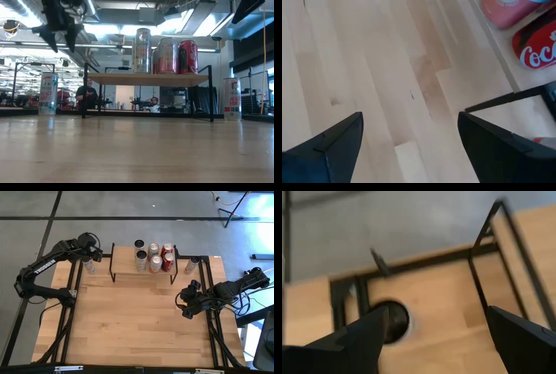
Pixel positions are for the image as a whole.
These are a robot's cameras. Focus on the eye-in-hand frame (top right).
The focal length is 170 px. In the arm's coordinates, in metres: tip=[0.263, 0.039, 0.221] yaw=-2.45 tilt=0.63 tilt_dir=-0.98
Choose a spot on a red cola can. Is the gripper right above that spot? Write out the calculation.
Red cola can: pixel (537, 45)
Spot straight below the gripper: (391, 130)
Offset right in the image ≈ 0.170 m
Offset up in the image ≈ 0.097 m
Image right, in the arm's axes = (cos(yaw), sin(yaw)) = (cos(-2.45), sin(-2.45)) = (-0.770, -0.638)
Image up, in the arm's axes = (-sin(yaw), cos(yaw)) = (0.638, -0.770)
Move = offset right * image right + offset up * image up = 0.170 * (-0.770, -0.638) + 0.097 * (0.638, -0.770) = (-0.069, -0.183) m
Target = tip + move = (0.263, 0.039) + (-0.069, -0.183) = (0.194, -0.144) m
Length of the move = sqrt((-0.069)^2 + (-0.183)^2) = 0.196 m
Lined up (within 0.02 m)? 0.196 >= 0.02, so no
